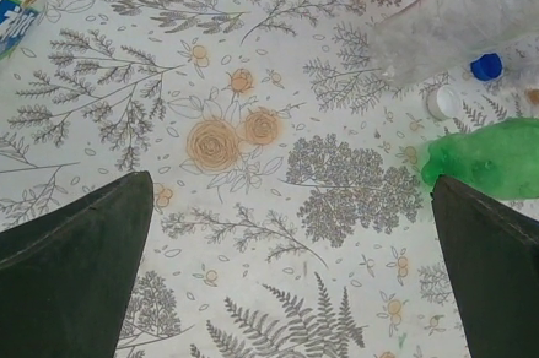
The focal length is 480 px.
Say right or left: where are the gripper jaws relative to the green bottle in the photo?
left
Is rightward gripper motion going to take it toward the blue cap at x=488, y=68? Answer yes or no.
Yes
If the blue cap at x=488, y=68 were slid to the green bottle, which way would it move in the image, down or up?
down
